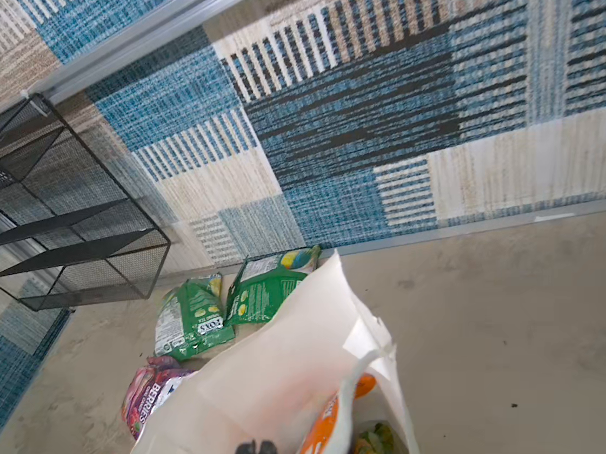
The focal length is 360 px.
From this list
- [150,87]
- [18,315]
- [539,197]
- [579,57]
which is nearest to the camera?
[579,57]

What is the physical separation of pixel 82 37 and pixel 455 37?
45.0cm

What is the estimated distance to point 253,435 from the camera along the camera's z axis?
0.220 metres

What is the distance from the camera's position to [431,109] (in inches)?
19.25

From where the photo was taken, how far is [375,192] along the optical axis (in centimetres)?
57.4

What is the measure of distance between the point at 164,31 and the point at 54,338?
763 millimetres

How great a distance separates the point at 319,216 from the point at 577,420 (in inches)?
15.27

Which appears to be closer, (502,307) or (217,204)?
(502,307)

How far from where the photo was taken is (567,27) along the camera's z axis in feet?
1.385

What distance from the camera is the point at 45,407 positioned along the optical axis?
0.601 metres

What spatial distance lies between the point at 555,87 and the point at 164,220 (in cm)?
59.1

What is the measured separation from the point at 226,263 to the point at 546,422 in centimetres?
53.0

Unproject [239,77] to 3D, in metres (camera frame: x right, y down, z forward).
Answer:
(-0.086, -0.181, 0.485)

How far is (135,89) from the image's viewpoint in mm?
510

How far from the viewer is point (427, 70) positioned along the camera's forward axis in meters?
0.461

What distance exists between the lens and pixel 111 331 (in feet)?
2.251

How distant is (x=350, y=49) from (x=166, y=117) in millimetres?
270

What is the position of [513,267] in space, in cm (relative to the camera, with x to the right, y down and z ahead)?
(25.0, 4.9, 47.9)

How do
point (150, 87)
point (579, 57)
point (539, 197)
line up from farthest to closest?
point (539, 197) > point (150, 87) > point (579, 57)

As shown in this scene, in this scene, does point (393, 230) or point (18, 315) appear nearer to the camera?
point (393, 230)

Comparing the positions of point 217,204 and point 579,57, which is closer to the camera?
point 579,57

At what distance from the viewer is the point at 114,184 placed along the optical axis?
61.8cm

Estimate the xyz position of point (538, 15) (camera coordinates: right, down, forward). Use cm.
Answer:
(22.9, -19.4, 41.8)
